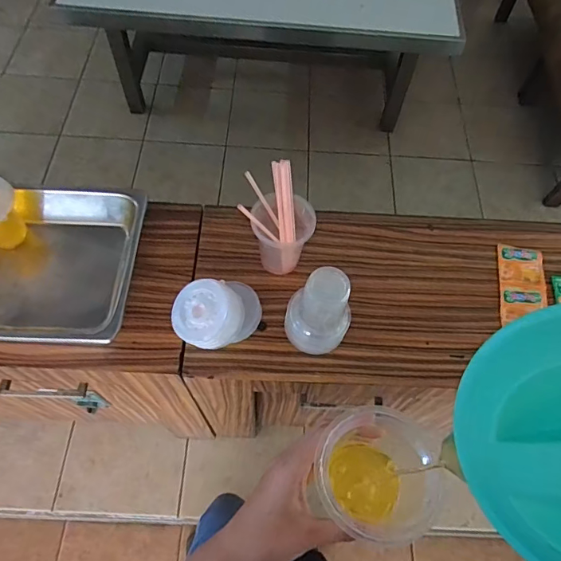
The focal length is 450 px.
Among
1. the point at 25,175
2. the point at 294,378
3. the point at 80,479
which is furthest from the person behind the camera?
the point at 25,175

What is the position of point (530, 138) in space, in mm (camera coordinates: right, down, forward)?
(929, -529, 1670)

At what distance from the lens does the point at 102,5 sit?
4.356 feet

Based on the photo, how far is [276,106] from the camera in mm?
1662

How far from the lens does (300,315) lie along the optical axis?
607 millimetres

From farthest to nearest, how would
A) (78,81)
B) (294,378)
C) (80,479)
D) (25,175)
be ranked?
1. (78,81)
2. (25,175)
3. (80,479)
4. (294,378)

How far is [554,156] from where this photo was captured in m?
1.521

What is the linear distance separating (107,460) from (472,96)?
1.739 metres

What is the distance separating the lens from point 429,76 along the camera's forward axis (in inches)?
72.27

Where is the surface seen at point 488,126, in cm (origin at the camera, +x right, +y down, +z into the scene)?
(75.8, -56.3, 163.9)

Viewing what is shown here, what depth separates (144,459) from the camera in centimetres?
111.9

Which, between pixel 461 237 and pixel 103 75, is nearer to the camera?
pixel 461 237

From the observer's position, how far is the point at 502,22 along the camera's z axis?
1847 millimetres

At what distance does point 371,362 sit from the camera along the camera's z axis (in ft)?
2.143

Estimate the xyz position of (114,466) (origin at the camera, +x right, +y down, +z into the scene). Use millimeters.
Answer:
(-409, 458, 1105)

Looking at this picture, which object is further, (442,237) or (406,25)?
(406,25)

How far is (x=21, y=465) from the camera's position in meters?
1.078

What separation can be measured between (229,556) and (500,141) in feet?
5.511

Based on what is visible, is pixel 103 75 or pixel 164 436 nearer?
pixel 164 436

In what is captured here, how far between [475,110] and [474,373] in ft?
5.739

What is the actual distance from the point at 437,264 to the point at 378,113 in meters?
1.069

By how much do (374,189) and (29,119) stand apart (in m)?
1.235
